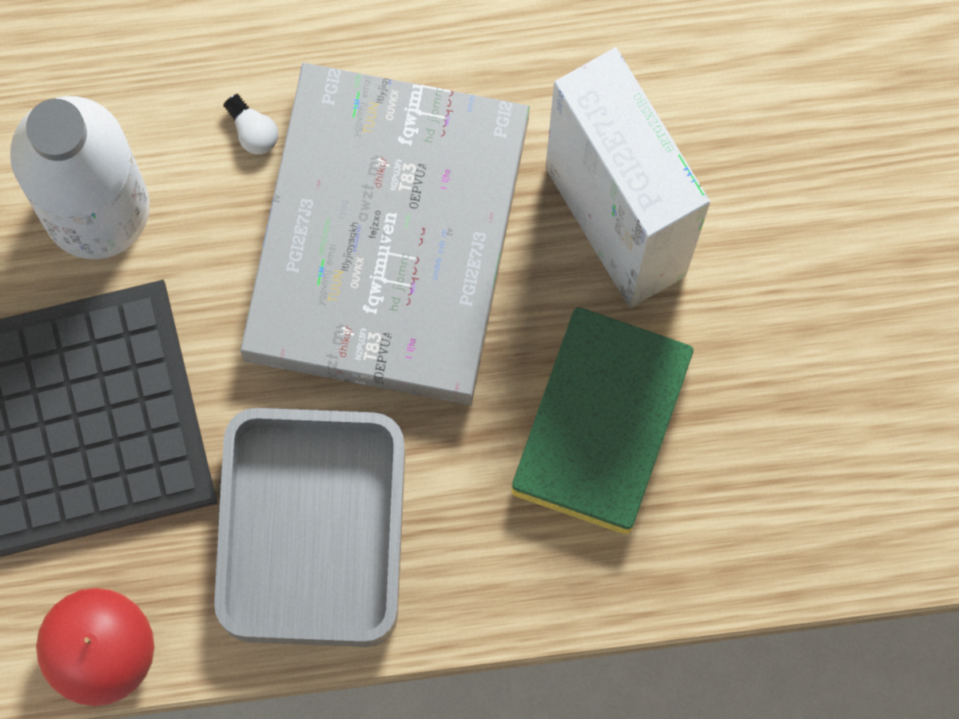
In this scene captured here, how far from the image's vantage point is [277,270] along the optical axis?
170.8 centimetres

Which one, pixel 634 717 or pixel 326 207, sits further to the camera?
pixel 634 717

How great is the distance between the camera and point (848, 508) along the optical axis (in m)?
1.72

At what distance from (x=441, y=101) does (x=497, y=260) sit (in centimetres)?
9.7

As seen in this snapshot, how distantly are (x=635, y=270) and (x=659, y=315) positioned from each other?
92mm

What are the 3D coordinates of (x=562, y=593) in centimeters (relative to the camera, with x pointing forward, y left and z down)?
(170.8, -4.6, 13.0)

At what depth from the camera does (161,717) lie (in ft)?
8.06

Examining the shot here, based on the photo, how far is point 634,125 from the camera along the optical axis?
1573mm

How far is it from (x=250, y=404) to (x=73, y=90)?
210mm

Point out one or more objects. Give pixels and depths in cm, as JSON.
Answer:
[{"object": "bottle", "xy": [80, 176], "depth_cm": 160.6}, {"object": "bulb", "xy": [252, 126], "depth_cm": 173.5}]

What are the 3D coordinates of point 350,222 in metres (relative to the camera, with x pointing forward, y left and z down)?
(1.713, 0.072, -0.076)

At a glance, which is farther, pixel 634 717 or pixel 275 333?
pixel 634 717

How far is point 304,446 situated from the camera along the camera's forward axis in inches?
67.72

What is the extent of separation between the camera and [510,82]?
1763 mm

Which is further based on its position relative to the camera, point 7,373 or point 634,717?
point 634,717

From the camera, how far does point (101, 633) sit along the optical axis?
164.5 cm

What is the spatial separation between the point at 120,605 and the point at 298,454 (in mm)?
136

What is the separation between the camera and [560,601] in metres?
1.71
